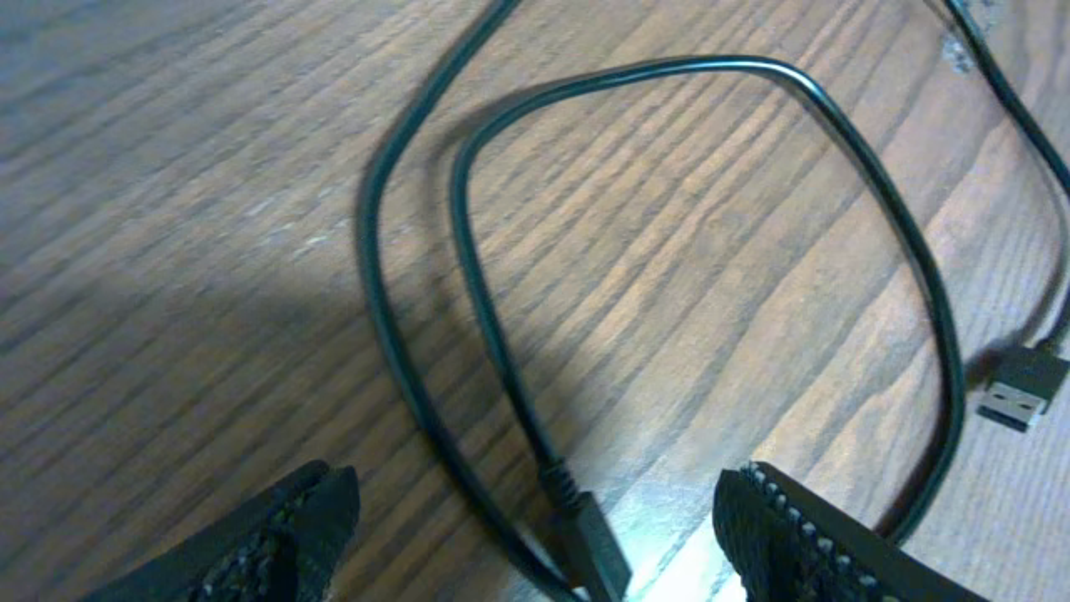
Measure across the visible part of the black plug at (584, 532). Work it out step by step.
True span: about 1.3 cm
Opposite edges: (552, 548), (607, 522)
Apparent span = sqrt((607 - 552)^2 + (548 - 522)^2) = 61 px
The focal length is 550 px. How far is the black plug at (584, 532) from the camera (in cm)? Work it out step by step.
Distance from the camera = focal length * true span / apparent span = 550 * 1.3 / 61 = 11.7 cm
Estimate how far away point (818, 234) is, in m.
0.159
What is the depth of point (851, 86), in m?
0.180
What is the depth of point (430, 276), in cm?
12.0
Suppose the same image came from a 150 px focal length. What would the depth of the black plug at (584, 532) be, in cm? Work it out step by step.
Distance from the camera = focal length * true span / apparent span = 150 * 1.3 / 61 = 3.2 cm
